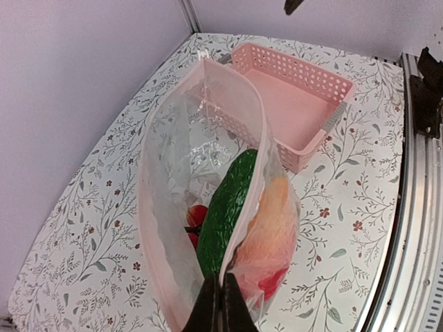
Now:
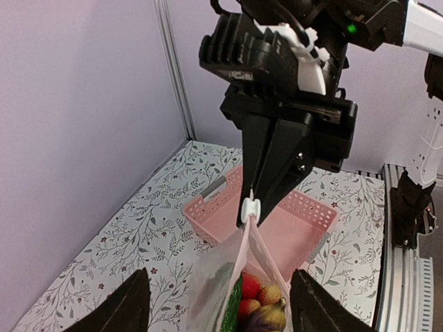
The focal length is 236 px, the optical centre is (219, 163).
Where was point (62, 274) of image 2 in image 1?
[72, 182]
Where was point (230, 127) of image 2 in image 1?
[235, 14]
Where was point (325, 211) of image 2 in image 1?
[340, 83]
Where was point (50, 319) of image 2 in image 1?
[62, 230]
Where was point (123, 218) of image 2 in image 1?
[129, 113]
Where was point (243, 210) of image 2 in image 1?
moved
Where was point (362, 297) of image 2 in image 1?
[384, 180]
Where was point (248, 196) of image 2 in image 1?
moved
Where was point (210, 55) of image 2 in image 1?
moved
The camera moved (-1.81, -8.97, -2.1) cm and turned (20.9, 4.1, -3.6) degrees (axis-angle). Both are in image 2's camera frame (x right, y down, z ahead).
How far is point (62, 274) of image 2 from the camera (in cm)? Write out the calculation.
Match in image 1: (72, 182)
Lens distortion: too large to triangulate
Depth ~ 49.0 cm
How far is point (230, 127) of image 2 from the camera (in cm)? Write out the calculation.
Match in image 1: (235, 14)
Lens distortion: too large to triangulate
Depth ~ 84.9 cm
